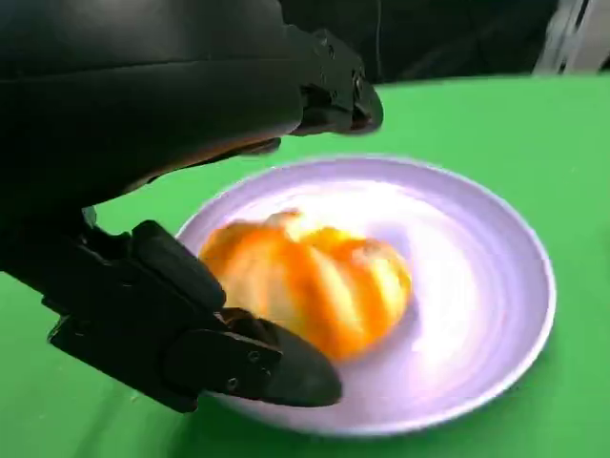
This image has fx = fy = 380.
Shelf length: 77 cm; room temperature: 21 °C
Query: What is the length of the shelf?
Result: The shelf is 77 cm long.
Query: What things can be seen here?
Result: A black robotic gripper, a striped orange-and-white item that looks like bread, a pale purple plate and a green surface are in view.
Query: The point at (488, 218) vs the point at (82, 416), which is nearer the lens?
Result: The point at (82, 416).
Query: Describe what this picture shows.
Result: A black robotic hand reaches over a rounded orange-and-white striped item on a light purple plate, which sits on a bright green surface.
Query: Does the point at (292, 172) lie farther from the camera than the lilac plate located at (477, 287)? Write 1 for yes and 0 for no.
Result: 1
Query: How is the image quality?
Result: The picture is rather blurry, and part of the plate is washed out by bright light.
Query: Is the point at (527, 186) in front of the point at (366, 386), as seen from the camera? Write 1 for yes and 0 for no.
Result: 0
Query: What's the z-distance of the orange-and-white striped bread located at (315, 287) from the camera? (in inches)
Result: 6.6in.
